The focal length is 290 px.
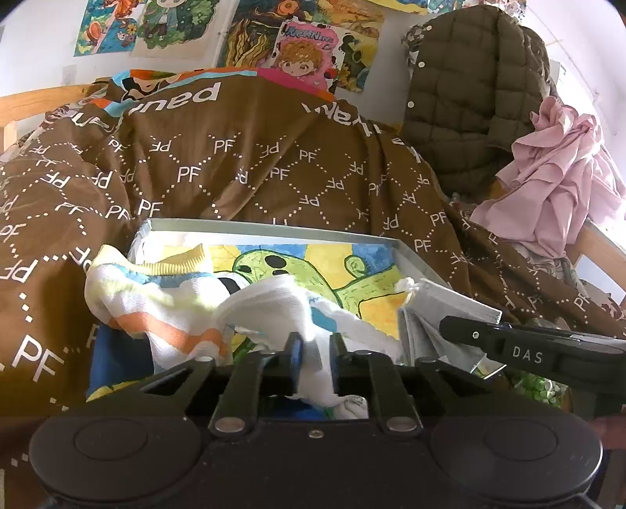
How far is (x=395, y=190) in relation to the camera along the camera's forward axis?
0.516m

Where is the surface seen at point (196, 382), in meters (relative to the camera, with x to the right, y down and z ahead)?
(-0.035, 0.033, 0.077)

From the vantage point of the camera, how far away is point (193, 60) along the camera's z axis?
0.709 metres

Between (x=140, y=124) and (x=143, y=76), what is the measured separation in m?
0.427

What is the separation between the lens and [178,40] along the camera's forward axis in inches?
25.50

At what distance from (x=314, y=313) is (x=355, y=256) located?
0.166 meters

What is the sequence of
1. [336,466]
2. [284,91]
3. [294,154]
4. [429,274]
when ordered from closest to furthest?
1. [336,466]
2. [429,274]
3. [294,154]
4. [284,91]

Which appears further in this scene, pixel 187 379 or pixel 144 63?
pixel 144 63

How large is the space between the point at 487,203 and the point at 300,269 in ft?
1.542

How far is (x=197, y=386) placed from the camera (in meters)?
0.074

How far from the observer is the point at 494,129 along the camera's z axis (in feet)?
1.890

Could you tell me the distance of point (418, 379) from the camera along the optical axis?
3.37 inches

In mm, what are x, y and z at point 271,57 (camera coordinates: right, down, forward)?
(-149, -701, 773)

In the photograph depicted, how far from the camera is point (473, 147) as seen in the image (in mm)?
630

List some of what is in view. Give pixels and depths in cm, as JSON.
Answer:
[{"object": "tray", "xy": [274, 230], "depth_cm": 35.1}, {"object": "striped sock", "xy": [157, 302], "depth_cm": 15.2}, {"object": "white sock", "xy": [274, 302], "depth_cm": 14.5}]

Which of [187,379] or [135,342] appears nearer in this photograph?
[187,379]

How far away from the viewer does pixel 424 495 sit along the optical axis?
0.037m

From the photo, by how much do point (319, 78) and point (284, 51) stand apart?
15.7 cm
